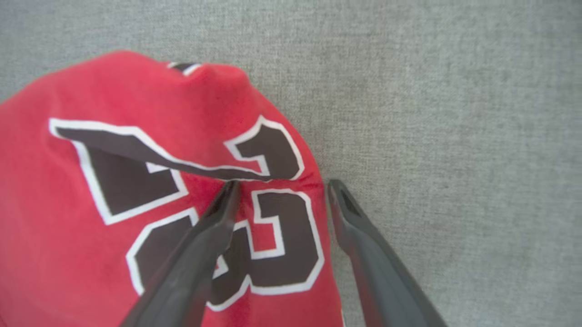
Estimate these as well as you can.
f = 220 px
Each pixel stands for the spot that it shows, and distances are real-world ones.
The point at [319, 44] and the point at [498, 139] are 0.08 metres apart.
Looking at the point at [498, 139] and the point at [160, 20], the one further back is the point at [160, 20].
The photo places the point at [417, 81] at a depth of 0.09 metres.
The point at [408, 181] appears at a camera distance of 0.09 metres.
